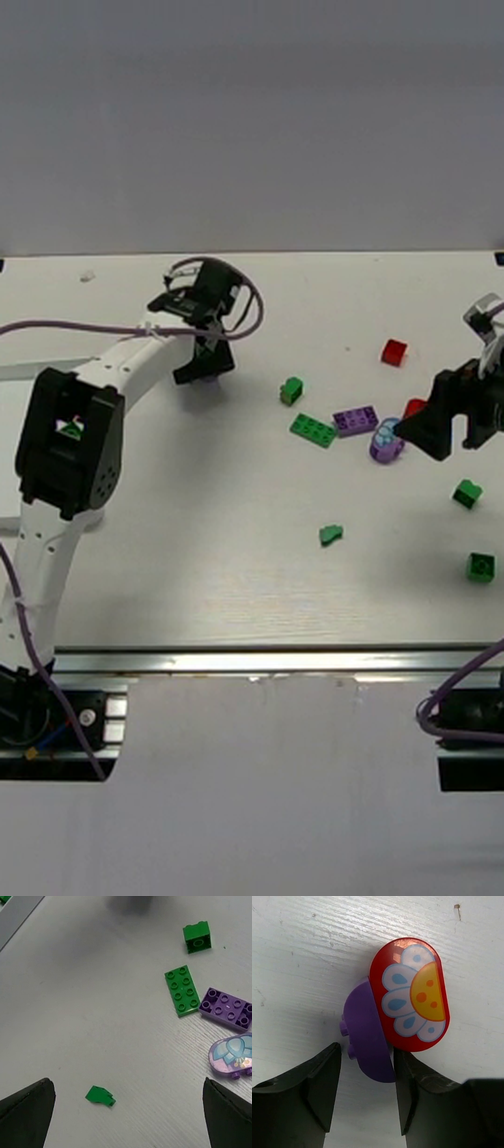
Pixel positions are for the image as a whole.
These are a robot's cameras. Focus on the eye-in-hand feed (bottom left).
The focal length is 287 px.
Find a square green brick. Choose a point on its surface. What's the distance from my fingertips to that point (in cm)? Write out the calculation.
Where the fingertips would meet: at (128, 1085), depth ≈ 14.9 cm
Square green brick: at (197, 936), depth ≈ 35.4 cm
Forward = object depth - fingertip depth = 35.4 - 14.9 = 20.5 cm
Right of the fingertips ≈ 7.7 cm
Down from the fingertips ≈ -16.2 cm
Distance = √(forward² + right² + down²) = √(20.5² + 7.7² + (-16.2)²) = 27.2 cm
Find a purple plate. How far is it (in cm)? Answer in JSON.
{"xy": [229, 1008], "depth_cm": 33.5}
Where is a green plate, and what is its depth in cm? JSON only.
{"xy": [182, 989], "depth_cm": 36.6}
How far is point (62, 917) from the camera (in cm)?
46.7
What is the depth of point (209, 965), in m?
0.374
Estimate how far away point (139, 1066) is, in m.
0.368
